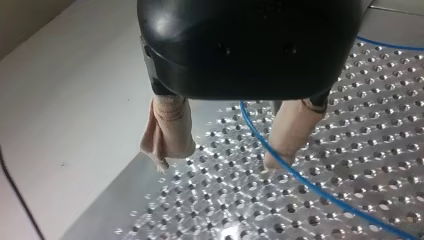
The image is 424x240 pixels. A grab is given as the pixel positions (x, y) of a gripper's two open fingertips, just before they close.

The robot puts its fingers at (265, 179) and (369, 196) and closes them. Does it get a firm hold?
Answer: Yes

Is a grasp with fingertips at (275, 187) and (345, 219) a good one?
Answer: No

